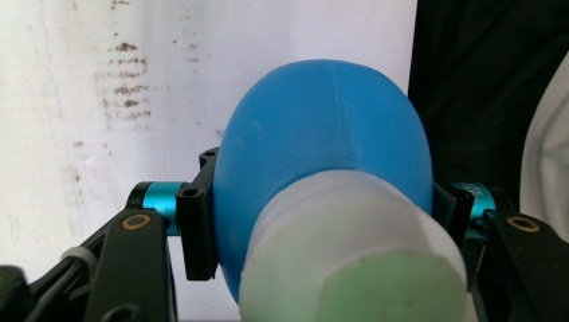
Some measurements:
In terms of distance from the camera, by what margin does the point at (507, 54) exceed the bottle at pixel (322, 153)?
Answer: by 18.3 cm
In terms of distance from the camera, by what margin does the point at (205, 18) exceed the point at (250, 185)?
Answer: by 15.6 cm
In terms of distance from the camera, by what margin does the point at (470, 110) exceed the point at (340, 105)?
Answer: by 19.5 cm
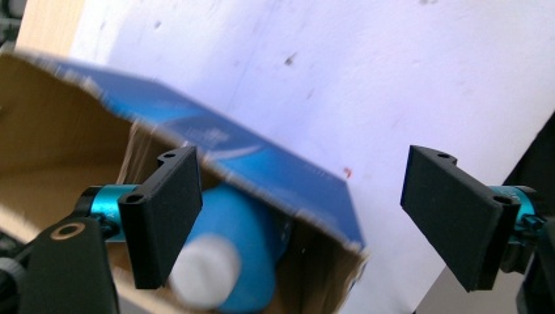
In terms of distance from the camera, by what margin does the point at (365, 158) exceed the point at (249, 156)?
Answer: by 9.9 cm
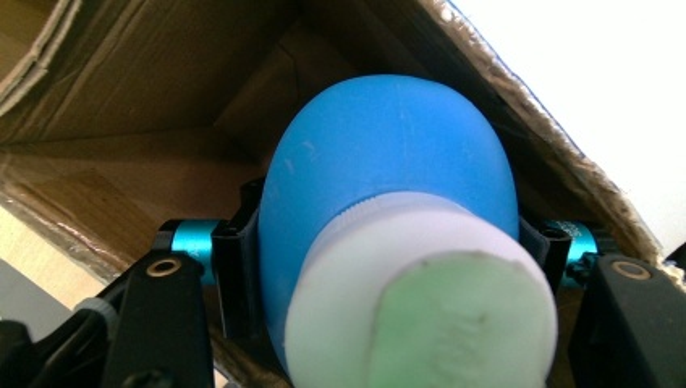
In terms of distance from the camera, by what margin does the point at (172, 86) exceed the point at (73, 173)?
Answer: by 4.6 cm
